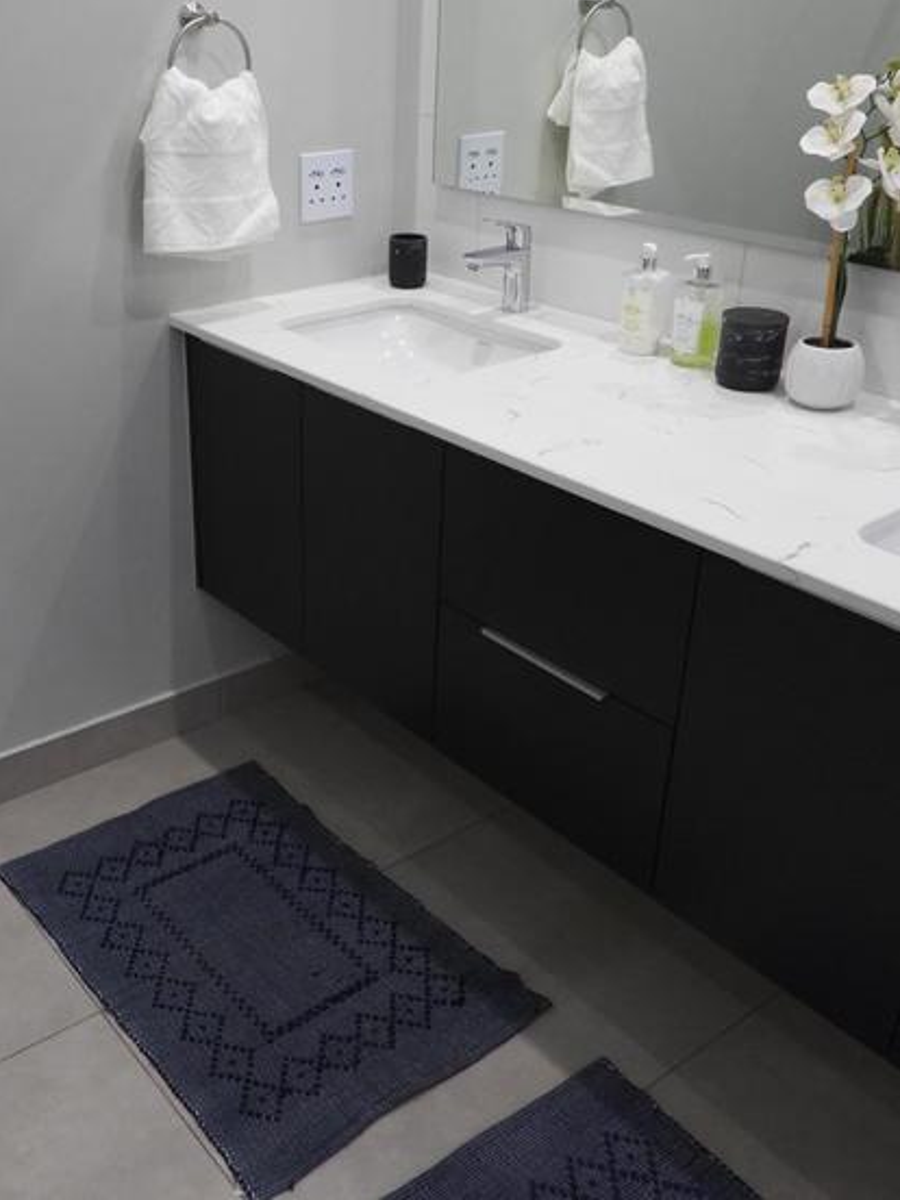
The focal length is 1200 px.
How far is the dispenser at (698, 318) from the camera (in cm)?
192.7
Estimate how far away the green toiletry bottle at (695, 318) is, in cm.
192.7
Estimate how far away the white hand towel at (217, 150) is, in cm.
212.0
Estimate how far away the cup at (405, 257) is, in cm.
243.5
